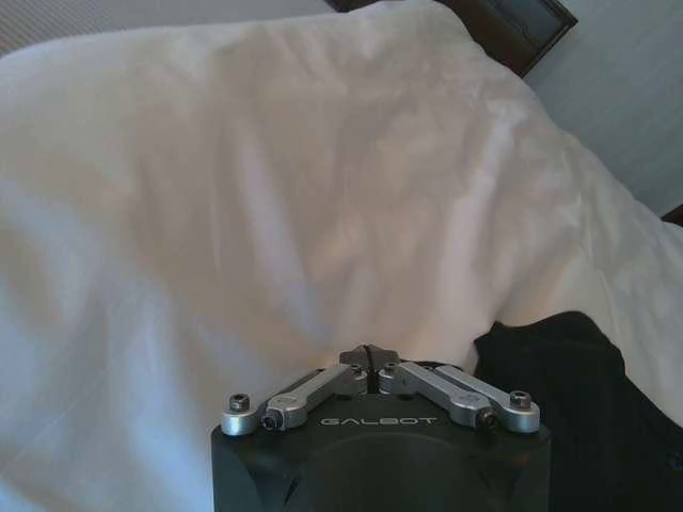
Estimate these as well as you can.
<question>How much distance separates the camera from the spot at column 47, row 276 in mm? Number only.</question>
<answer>126</answer>
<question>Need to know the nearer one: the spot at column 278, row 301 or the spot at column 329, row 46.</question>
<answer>spot at column 278, row 301</answer>
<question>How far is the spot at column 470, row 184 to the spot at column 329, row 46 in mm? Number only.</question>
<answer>203</answer>
